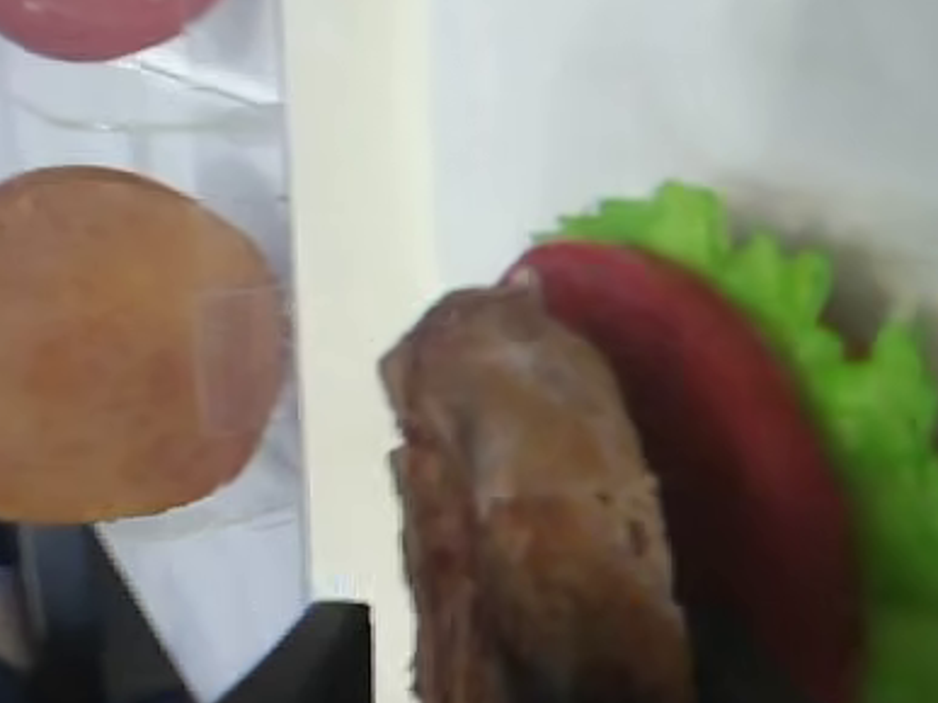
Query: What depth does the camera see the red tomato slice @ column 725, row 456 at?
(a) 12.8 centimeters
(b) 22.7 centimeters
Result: (a) 12.8 centimeters
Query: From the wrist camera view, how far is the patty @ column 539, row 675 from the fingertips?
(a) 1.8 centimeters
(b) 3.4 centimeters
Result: (a) 1.8 centimeters
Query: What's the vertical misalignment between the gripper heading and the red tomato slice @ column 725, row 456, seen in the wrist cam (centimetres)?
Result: Up 1.8 centimeters.
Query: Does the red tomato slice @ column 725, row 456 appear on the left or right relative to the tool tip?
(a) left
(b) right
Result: (b) right
